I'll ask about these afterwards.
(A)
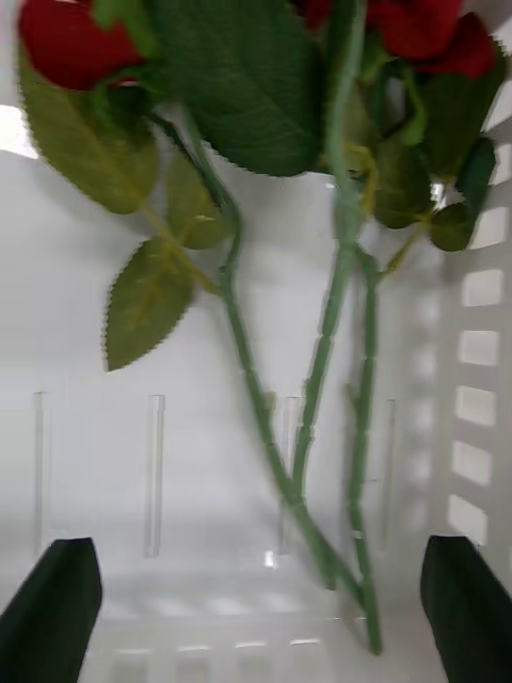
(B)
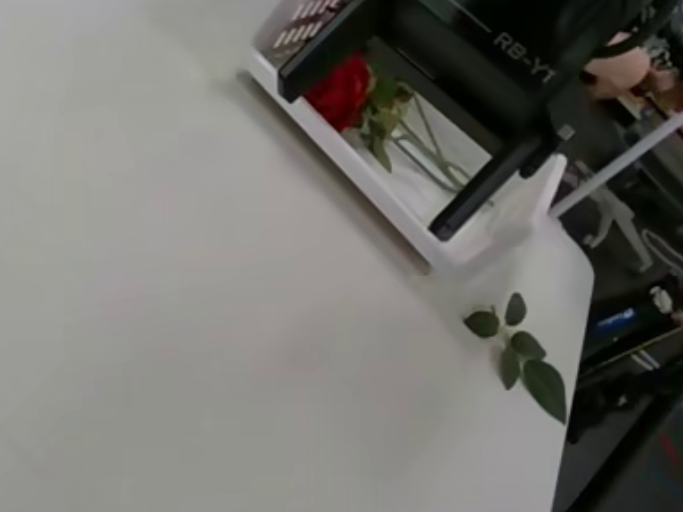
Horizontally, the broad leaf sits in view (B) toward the right.
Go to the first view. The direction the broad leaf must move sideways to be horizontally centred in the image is right.
